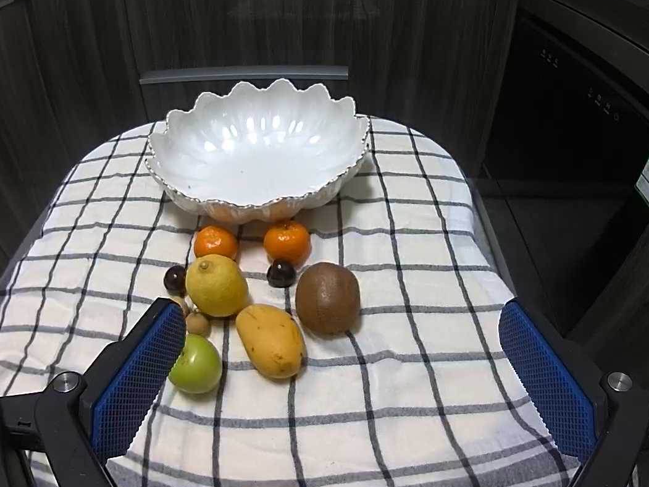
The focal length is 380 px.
Reading across the image the way English is read, which one comes later, the green apple or the brown kiwi?
The brown kiwi.
Would it be false to say the green apple is to the left of the brown kiwi from the camera's view?
No.
Suppose a haze effect is added that grows stronger toward the top of the picture; which of the lemon or the green apple looks hazier?
The lemon.
Is a right pan the correct fix for the lemon being off-centre?
No.
Does a leftward nudge carry the lemon toward the centre or away from the centre of the image?
Away from the centre.
A scanner reads this picture one horizontal line at a time, beginning with the top line. Which of the lemon or the green apple does it reach first?
The lemon.
